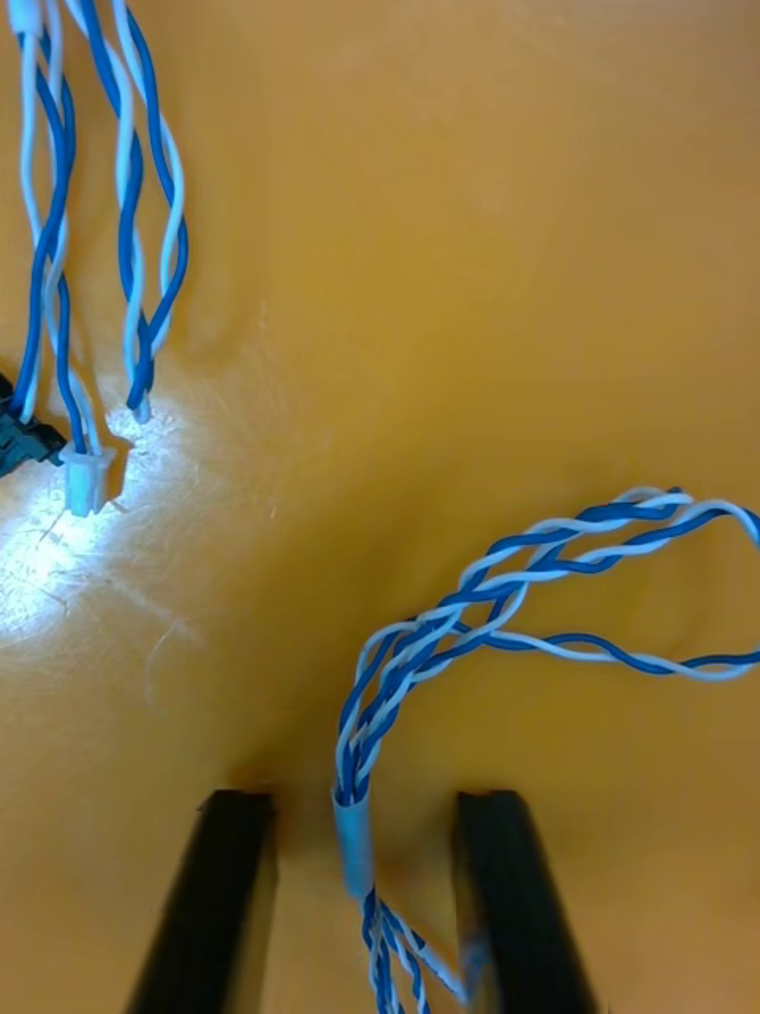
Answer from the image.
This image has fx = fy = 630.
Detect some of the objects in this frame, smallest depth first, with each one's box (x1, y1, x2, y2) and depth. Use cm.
- blue white twisted cable: [8, 0, 101, 455], 6.2 cm
- blue white twisted cable: [66, 0, 188, 421], 6.4 cm
- blue white twisted cable: [334, 488, 760, 1014], 7.8 cm

